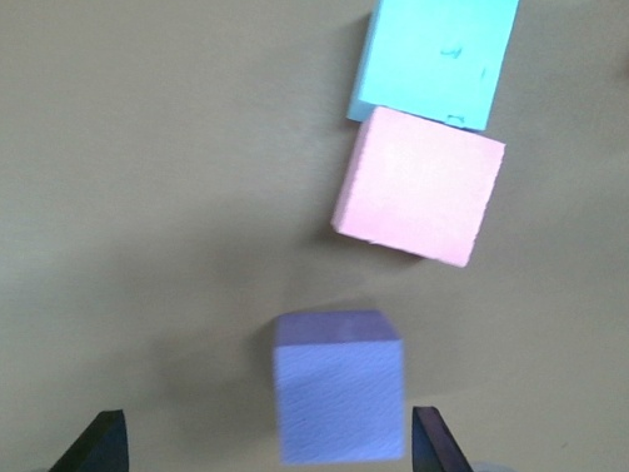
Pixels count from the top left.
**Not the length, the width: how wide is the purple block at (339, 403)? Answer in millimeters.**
approximately 62 mm

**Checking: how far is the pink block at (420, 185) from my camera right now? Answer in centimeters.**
approximately 22 cm

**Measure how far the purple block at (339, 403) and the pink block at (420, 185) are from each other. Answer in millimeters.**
approximately 110 mm

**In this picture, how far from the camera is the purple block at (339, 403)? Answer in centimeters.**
approximately 23 cm

